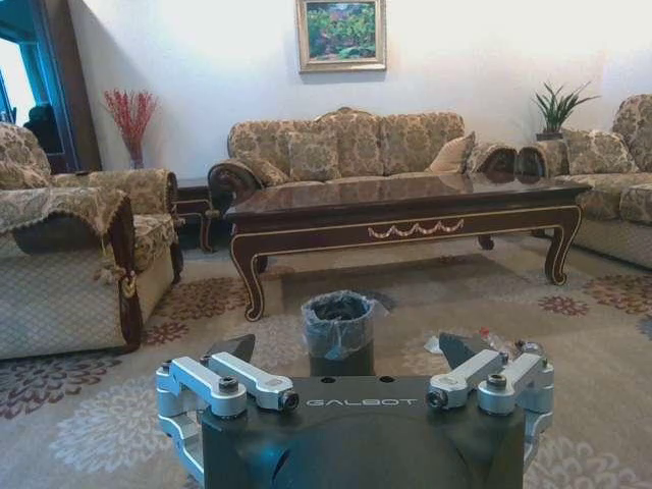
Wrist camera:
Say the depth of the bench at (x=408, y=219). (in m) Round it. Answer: roughly 1.83m
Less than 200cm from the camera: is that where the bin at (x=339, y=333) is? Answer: yes
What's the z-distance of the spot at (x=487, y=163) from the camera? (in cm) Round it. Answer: roughly 302cm
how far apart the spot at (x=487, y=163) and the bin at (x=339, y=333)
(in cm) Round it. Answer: roughly 235cm
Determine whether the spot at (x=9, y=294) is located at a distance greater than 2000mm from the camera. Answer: no
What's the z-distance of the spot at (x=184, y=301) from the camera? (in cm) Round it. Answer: roughly 214cm
